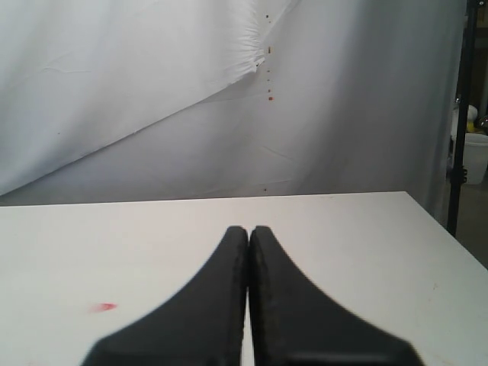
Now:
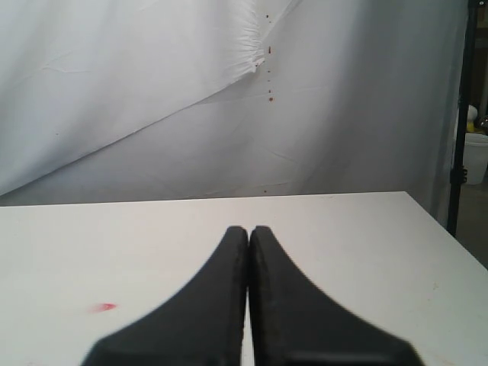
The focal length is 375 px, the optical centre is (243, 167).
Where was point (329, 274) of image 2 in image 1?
[328, 274]
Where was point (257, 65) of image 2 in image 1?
[257, 65]
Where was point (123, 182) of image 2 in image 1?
[124, 182]
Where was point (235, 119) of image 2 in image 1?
[235, 119]
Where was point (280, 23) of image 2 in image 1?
[280, 23]
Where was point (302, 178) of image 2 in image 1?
[302, 178]
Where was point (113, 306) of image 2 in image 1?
[113, 306]
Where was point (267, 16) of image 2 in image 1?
[267, 16]
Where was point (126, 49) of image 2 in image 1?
[126, 49]
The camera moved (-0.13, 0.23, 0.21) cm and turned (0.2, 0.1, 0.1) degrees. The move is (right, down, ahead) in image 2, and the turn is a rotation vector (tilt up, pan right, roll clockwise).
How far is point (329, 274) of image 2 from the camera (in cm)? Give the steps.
Same point in image 1: (328, 274)
Lens distortion: small
With the camera's turn undone = (328, 274) rotated by (-0.2, -0.1, -0.1) degrees = (328, 275)
Disparity in x = 328 - 329 = -1 px, too small to triangulate
Estimated depth: about 48.8 cm
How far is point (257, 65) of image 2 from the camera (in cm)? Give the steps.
Same point in image 1: (257, 65)
Lens distortion: small
With the camera's turn undone = (257, 65) rotated by (-0.2, -0.1, -0.1) degrees = (256, 66)
Disparity in x = 256 - 257 = -1 px, too small to triangulate
Estimated depth: about 87.4 cm
